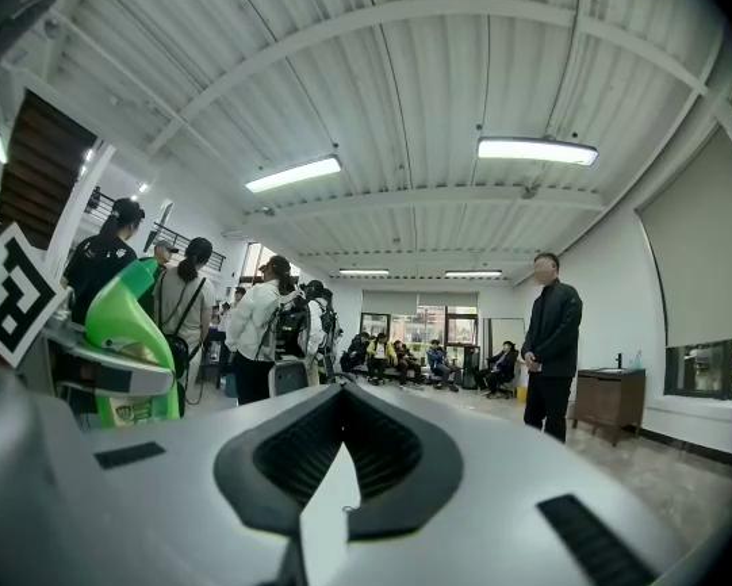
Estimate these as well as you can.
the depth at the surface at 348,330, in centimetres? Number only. 495.2
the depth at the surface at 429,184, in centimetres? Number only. 232.6
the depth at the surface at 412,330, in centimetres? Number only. 473.7
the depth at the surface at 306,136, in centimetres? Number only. 172.8
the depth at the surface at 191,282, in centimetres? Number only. 107.3
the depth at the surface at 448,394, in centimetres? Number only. 385.9
